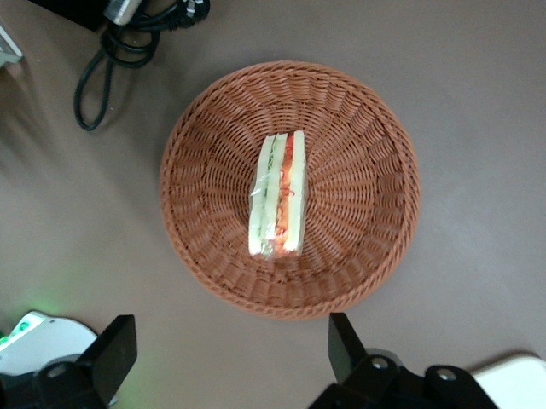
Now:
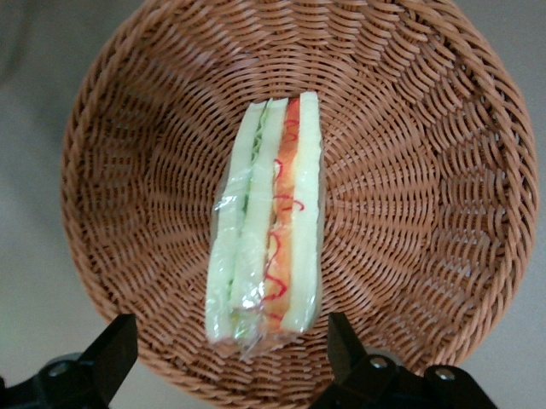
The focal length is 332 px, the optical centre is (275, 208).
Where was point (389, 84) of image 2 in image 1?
[346, 123]
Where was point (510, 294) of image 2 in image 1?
[408, 239]
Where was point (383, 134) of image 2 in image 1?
[342, 152]
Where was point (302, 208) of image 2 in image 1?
[293, 194]
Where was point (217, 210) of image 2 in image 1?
[251, 196]
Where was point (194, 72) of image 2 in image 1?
[233, 117]
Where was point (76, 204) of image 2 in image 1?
[168, 195]
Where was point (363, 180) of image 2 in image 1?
[331, 179]
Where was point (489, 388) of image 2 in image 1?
[414, 305]
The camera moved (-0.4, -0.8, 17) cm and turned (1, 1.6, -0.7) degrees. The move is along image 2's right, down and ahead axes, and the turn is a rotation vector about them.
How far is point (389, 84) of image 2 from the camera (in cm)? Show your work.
In image 1: (346, 123)
Lens distortion: small
Corrected for the turn = (346, 123) rotated by (-1, -1.6, 0.7) degrees = (337, 130)
Disparity in x = 337 - 389 = -52 px
Pixels from centre = 337 - 275 = 62 px
Depth = (focal length × move right - pixels from centre × move ahead) / disparity = (332 × (-0.4) - 62 × 17) / (-52) = (-132.8 - 1054) / (-52) = -1186.8 / (-52) = 22.8 cm
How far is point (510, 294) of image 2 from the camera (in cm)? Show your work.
In image 1: (408, 239)
Lens distortion: small
Corrected for the turn = (408, 239) rotated by (-1, -1.6, 0.7) degrees = (397, 246)
Disparity in x = 397 - 510 = -113 px
Pixels from centre = 397 - 275 = 122 px
Depth = (focal length × move right - pixels from centre × move ahead) / disparity = (332 × (-0.4) - 122 × 17) / (-113) = (-132.8 - 2074) / (-113) = -2206.8 / (-113) = 19.5 cm
